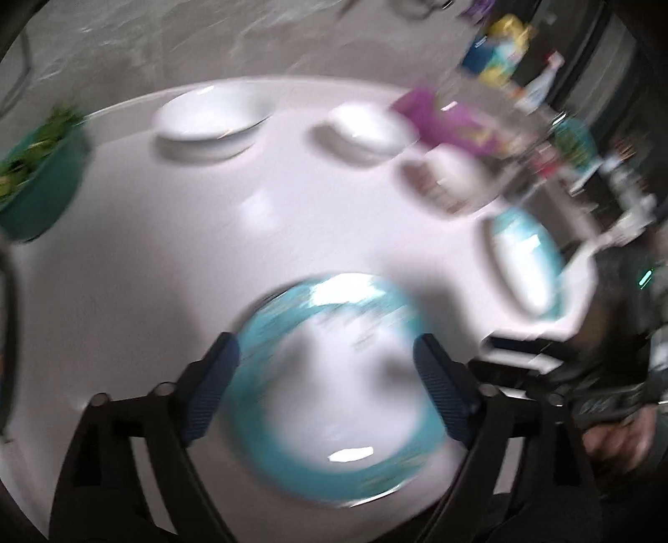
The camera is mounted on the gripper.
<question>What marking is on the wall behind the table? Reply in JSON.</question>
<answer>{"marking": "pale marble-like veins"}</answer>
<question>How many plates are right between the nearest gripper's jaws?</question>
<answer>Just one</answer>
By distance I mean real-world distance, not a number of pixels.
<question>What distance is there between point (x=512, y=316) and point (x=128, y=265)?</question>
<answer>633 mm.</answer>
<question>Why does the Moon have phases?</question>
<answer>As it orbits Earth, we see different amounts of its sunlit half.</answer>
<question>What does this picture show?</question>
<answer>A gripper's two dark jaws reach toward a teal-rimmed plate on a white surface, with bowls, a green container and other household items around it.</answer>
<question>Judging from the image, how far is the round white table @ (x=146, y=272) from point (x=333, y=224)?</question>
<answer>268 mm.</answer>
